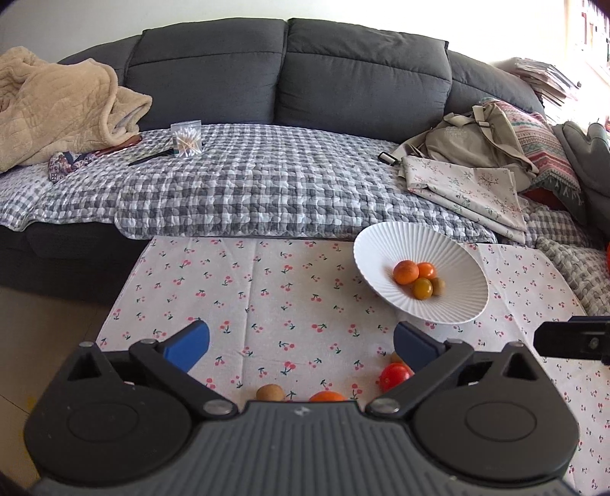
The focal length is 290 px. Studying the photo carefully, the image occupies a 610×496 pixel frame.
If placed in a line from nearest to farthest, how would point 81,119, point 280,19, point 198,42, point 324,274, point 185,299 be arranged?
point 185,299
point 324,274
point 81,119
point 198,42
point 280,19

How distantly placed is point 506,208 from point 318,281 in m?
0.49

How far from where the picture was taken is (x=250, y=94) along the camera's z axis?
810mm

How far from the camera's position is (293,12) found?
2.713ft

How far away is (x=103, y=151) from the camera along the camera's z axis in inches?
26.23

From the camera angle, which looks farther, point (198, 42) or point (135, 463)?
point (198, 42)

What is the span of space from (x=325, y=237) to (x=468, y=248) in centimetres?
27.2

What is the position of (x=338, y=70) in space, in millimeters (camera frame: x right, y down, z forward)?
(123, -612, 782)

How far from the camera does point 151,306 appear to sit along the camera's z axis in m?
0.34

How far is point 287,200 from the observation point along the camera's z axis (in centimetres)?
47.4

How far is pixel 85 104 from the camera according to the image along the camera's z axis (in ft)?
2.14

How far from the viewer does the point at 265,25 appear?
764 mm

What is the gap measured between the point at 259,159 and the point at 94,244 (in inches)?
15.34

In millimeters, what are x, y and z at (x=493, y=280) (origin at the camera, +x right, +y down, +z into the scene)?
(344, 42, 422)

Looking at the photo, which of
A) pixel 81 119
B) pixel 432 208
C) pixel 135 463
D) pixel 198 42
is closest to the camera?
pixel 135 463

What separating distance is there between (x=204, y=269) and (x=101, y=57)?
3.667ft

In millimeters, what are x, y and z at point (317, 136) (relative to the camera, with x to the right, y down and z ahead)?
(48, -352, 782)

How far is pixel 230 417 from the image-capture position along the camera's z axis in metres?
0.06

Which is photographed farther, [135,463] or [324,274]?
[324,274]

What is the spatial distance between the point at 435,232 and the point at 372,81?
621 millimetres

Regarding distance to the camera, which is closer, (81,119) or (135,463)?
(135,463)

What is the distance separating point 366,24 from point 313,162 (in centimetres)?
80.1

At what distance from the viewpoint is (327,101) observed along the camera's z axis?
808 mm
